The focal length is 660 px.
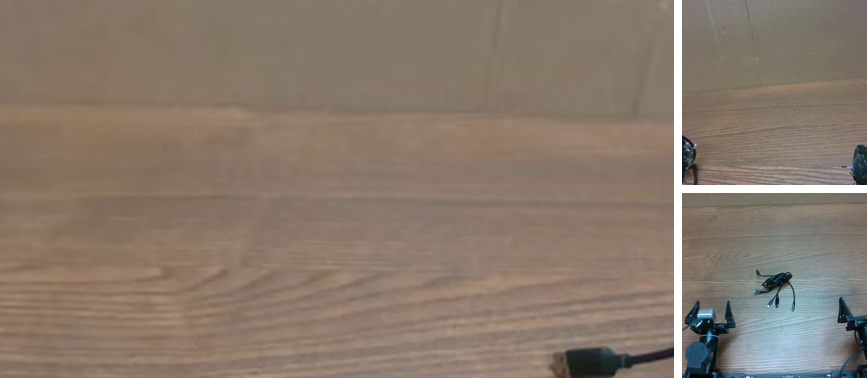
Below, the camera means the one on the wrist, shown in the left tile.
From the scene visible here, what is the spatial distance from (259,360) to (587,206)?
0.276 metres

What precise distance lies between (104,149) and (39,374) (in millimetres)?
250

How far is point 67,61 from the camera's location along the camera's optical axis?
0.576 metres

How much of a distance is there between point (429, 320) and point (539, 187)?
184 mm

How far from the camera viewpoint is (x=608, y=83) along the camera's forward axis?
0.602 meters

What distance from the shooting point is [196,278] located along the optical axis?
1.282 feet

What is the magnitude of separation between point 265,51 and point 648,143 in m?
0.344

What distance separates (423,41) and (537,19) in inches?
3.98

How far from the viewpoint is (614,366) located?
31.4cm

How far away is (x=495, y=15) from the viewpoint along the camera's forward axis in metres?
0.569

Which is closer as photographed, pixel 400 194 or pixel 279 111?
pixel 400 194

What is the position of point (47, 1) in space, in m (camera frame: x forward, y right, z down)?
(0.550, -0.245, -0.160)

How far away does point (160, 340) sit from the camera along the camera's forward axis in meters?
0.344

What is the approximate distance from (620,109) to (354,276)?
0.359m

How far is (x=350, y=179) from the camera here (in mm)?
500

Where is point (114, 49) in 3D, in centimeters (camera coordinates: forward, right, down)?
(57.2, -19.5, -12.3)

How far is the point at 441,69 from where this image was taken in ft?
1.940

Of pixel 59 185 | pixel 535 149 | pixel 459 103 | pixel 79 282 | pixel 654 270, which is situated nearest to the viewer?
pixel 79 282

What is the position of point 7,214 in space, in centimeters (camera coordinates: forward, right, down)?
(44.4, -22.5, 1.7)

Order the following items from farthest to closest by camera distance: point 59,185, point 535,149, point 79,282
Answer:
point 535,149 > point 59,185 > point 79,282

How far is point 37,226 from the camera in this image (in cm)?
43.3

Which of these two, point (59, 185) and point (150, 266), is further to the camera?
point (59, 185)

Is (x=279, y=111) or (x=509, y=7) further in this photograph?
(x=279, y=111)
